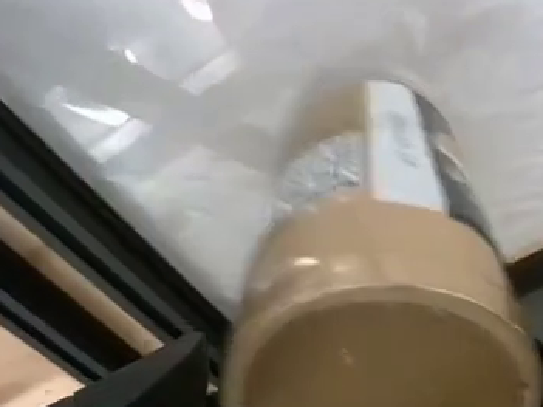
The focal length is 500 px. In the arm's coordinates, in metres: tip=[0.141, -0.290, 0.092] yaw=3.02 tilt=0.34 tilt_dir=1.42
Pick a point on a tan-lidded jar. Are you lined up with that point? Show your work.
Tan-lidded jar: pixel (435, 406)
Spot straight below the gripper: (367, 352)
Offset right in the image ≈ 0.012 m
Offset up in the image ≈ -0.001 m
Image right, in the arm's axes = (cos(yaw), sin(yaw)) = (cos(3.02), sin(3.02)) = (-0.993, 0.121)
Image up, in the arm's axes = (-sin(yaw), cos(yaw)) = (-0.121, -0.993)
Move = offset right × image right + offset up × image up = 0.012 × (-0.993, 0.121) + (-0.001) × (-0.121, -0.993) = (-0.012, 0.002) m
Goal = tip + move = (0.141, -0.290) + (-0.012, 0.002) = (0.129, -0.288) m
Distance to move = √((-0.012)² + 0.002²) = 0.012 m
Lined up (within 0.02 m)? 0.012 < 0.02, so yes
